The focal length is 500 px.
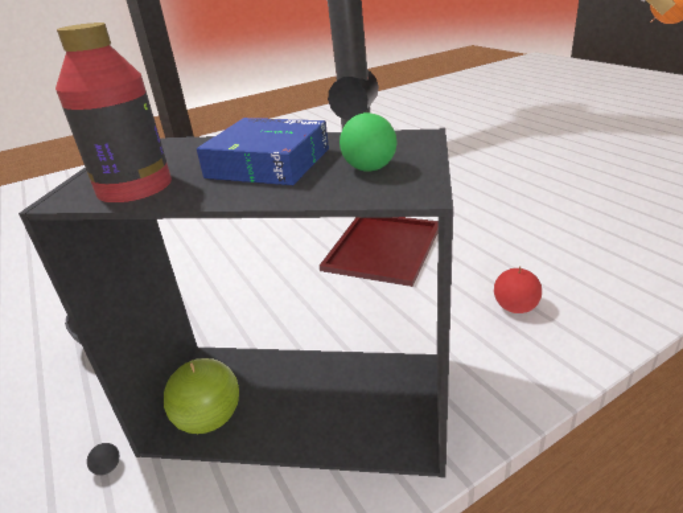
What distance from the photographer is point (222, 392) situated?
1.663 feet

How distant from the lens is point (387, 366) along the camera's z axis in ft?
1.924

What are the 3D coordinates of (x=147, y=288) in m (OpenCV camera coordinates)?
(-0.203, 0.033, 0.529)

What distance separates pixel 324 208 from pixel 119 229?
24.8cm

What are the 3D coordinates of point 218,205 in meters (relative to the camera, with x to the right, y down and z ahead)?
(-0.086, -0.036, 0.351)

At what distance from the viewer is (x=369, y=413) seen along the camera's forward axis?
0.534 metres

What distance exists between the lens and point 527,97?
1.419 meters

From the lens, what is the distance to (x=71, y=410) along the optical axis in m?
0.585

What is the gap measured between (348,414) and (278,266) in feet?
1.049

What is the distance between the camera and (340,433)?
517 mm

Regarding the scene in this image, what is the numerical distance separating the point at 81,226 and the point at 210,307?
313mm

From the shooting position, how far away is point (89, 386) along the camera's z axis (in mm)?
614

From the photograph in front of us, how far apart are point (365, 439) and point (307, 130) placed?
310mm

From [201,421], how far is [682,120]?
125.8 centimetres

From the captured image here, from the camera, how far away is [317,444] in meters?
0.508

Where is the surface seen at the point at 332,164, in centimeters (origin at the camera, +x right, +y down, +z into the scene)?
(-0.7, -7.4, 39.6)

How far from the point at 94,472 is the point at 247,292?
1.012 feet

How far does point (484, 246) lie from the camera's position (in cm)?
78.9

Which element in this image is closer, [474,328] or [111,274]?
[111,274]

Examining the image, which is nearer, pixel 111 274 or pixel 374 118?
pixel 374 118

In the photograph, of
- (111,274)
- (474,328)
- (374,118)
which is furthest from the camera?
(474,328)

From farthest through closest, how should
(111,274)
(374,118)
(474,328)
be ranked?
1. (474,328)
2. (111,274)
3. (374,118)

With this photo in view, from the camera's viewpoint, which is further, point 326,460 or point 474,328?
point 474,328
